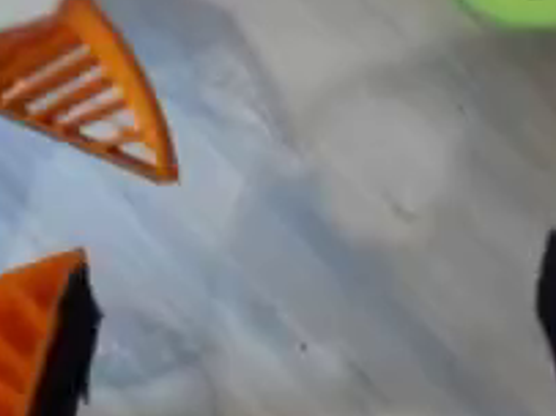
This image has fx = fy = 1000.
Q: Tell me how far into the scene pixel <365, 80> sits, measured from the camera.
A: I'd estimate 0.419 metres.
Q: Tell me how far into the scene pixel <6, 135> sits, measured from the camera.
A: I'd estimate 0.444 metres.
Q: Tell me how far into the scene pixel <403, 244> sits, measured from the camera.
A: I'd estimate 0.424 metres.
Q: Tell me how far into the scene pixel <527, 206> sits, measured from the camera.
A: I'd estimate 0.415 metres.
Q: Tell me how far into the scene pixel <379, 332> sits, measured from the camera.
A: I'd estimate 0.429 metres.
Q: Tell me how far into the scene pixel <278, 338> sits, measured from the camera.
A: I'd estimate 0.436 metres.
